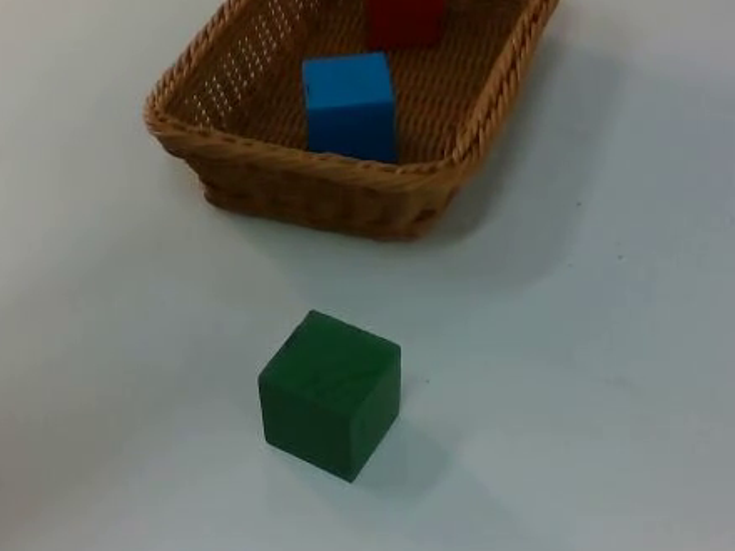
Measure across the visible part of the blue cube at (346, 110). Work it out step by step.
Real size ≈ 4.8 cm
Edges: (307, 113), (394, 107)
Size in pixels = √((394 - 307)² + (113 - 107)²) = 87 px
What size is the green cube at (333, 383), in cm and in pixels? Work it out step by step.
Real size ≈ 6.6 cm
Edges: (299, 456), (359, 329)
Size in pixels = √((359 - 299)² + (456 - 329)²) = 140 px
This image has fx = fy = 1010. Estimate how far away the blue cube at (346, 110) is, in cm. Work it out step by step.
Distance = focal length · real size / size in pixels = 1010 · 4.8 / 87 = 55.7 cm
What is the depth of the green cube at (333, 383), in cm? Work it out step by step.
Distance = focal length · real size / size in pixels = 1010 · 6.6 / 140 = 47.6 cm
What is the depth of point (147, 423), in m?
0.507
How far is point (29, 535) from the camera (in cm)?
46.9
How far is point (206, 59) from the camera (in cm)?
61.2
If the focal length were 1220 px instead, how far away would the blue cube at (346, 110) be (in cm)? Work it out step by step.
Distance = focal length · real size / size in pixels = 1220 · 4.8 / 87 = 67.3 cm
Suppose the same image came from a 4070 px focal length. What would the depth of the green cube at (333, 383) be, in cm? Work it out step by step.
Distance = focal length · real size / size in pixels = 4070 · 6.6 / 140 = 191.9 cm
